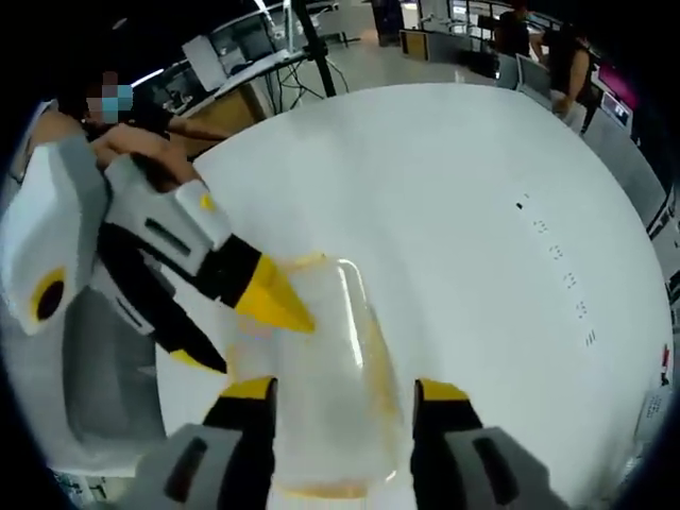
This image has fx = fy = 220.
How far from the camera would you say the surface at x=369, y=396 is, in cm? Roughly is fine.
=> 18 cm
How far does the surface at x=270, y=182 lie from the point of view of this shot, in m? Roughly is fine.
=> 0.33 m
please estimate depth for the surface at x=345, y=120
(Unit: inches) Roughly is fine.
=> 15 in
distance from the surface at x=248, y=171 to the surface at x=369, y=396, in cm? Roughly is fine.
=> 41 cm
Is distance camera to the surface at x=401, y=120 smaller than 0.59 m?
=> yes
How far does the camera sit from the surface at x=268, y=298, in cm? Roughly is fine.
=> 9 cm
